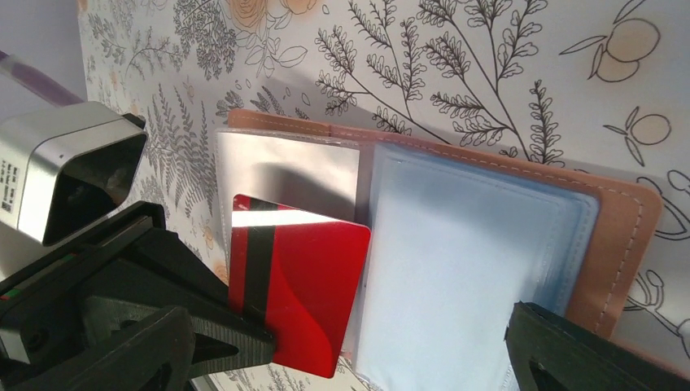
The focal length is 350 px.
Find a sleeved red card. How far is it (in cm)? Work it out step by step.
Position in the image: (298, 250)
Endpoints: (229, 272), (352, 303)
Span in the image = √((352 - 229)² + (303 - 272)²) = 127 px
True span ≈ 5.4 cm
Distance from the camera = focal length × true span / span in the image = 350 × 5.4 / 127 = 14.9 cm
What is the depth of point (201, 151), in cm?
23.9
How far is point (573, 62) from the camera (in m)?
0.086
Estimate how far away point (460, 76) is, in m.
0.106
